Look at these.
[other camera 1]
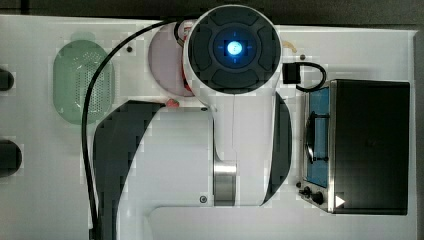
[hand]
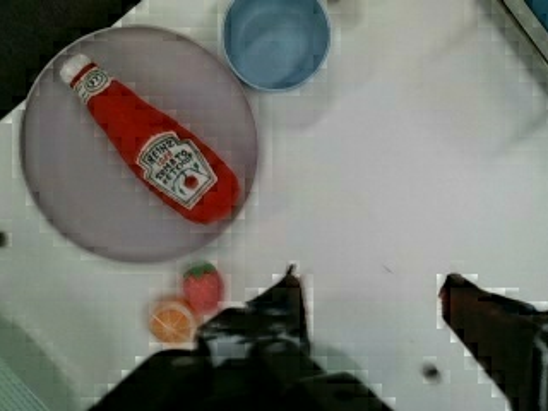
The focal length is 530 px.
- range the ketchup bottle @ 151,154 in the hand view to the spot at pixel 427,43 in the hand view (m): 0.332
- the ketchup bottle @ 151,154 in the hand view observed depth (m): 0.527
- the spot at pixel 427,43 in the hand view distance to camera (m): 0.599
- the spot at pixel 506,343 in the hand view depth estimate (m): 0.136
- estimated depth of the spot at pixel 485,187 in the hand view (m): 0.602
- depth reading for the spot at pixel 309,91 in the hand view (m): 0.596
